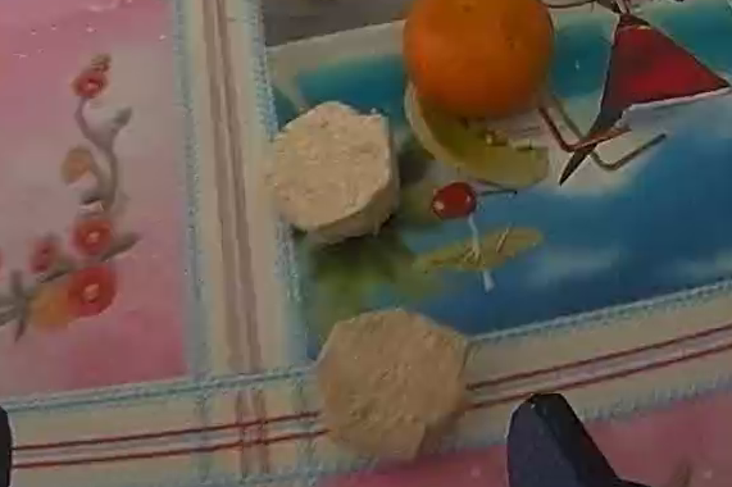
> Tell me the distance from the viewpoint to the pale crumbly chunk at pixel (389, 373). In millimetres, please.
It's about 123 millimetres away.
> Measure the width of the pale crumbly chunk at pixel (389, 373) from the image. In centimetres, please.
Looks like 2.4 centimetres.
